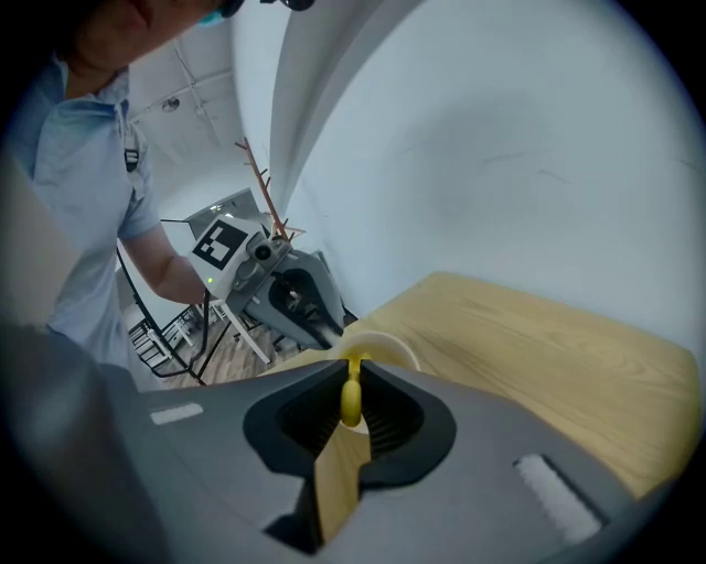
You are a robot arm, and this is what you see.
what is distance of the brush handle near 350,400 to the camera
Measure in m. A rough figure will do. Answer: 0.08
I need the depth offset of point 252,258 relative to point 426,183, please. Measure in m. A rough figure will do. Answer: -0.16
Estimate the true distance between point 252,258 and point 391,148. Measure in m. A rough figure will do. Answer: 0.40
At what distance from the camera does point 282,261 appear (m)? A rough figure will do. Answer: 0.19
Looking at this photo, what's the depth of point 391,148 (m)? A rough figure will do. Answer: 0.35
